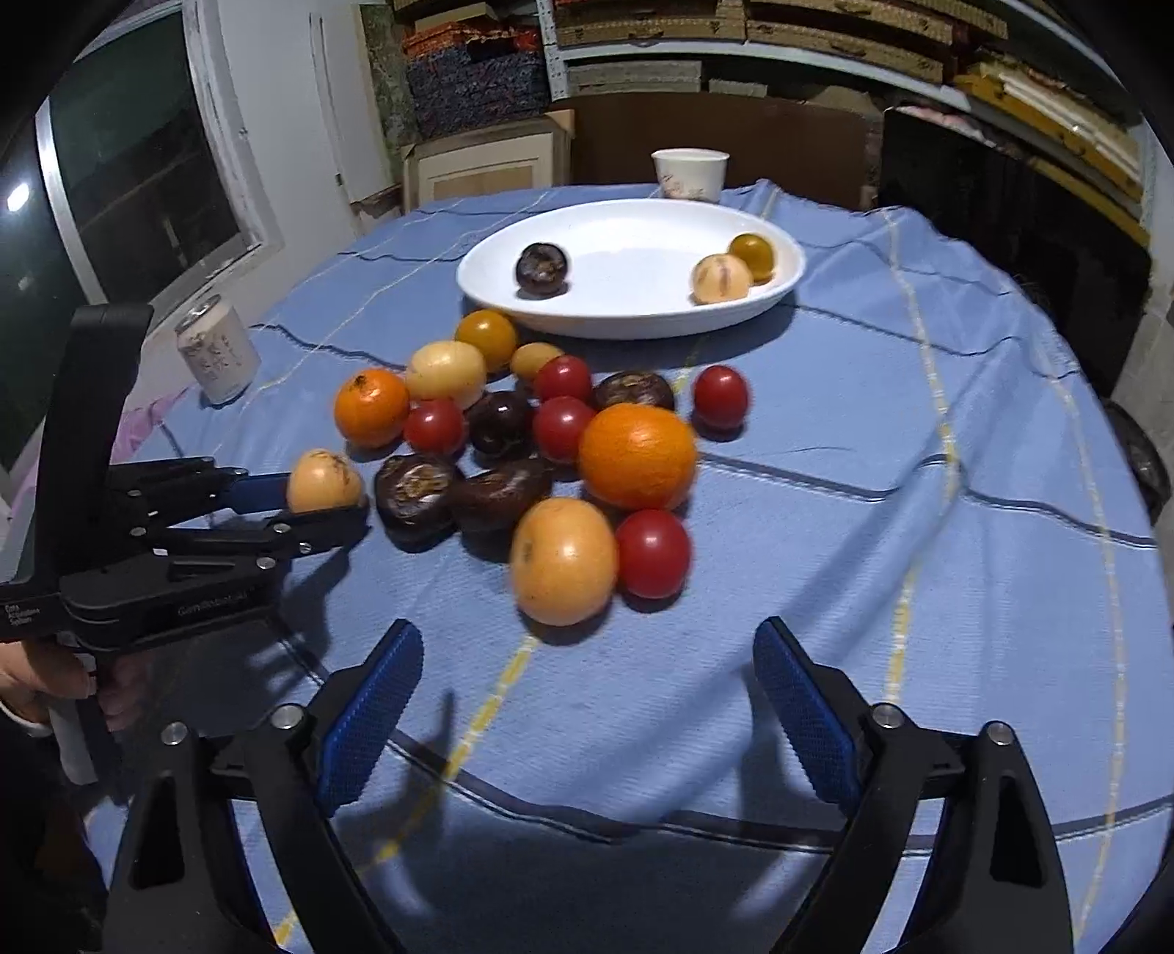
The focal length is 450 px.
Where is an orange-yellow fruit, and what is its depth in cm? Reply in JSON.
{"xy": [637, 455], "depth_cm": 15.5}
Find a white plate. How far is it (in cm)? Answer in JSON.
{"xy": [633, 253], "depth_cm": 34.1}
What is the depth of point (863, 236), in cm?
34.4
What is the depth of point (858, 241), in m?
0.33
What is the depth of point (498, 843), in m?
0.11
